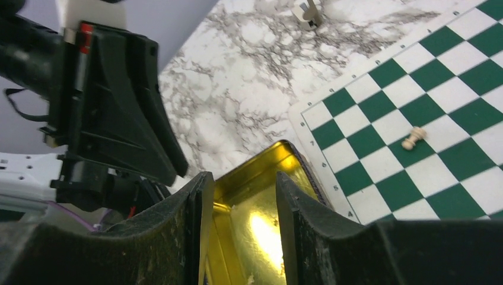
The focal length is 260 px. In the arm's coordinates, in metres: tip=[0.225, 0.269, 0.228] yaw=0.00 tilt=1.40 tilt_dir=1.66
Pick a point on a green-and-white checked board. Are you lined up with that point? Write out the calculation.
Green-and-white checked board: pixel (426, 85)
Spot straight below the gripper: (332, 233)
Offset right in the picture ≈ 0.146 m
Offset up in the picture ≈ 0.163 m
Picture right, in the arm's axes = (cos(yaw), sin(yaw)) = (cos(0.00), sin(0.00)) = (1.000, 0.000)
Picture up, in the arm's axes = (-sin(yaw), cos(yaw)) = (0.000, 1.000)
Move = offset right · picture right + offset up · picture up = 0.146 · (1.000, 0.000) + 0.163 · (0.000, 1.000) = (0.146, 0.163) m
Target = tip + move = (0.225, 0.269) + (0.146, 0.163) = (0.371, 0.432) m
Distance to move = √(0.146² + 0.163²) = 0.219 m
Lined up (within 0.02 m)? 0.219 ≥ 0.02, so no
